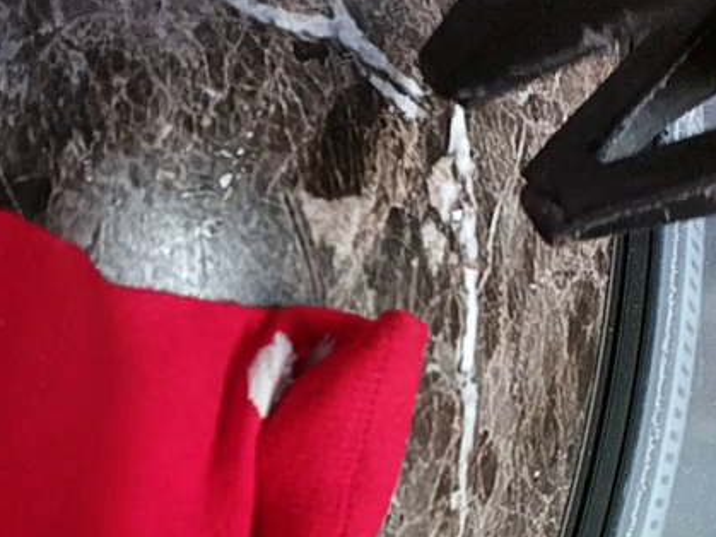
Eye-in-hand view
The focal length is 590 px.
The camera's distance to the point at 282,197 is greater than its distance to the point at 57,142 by 1.1 in.
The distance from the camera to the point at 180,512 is 3.0 in.
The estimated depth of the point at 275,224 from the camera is 3.9 in.
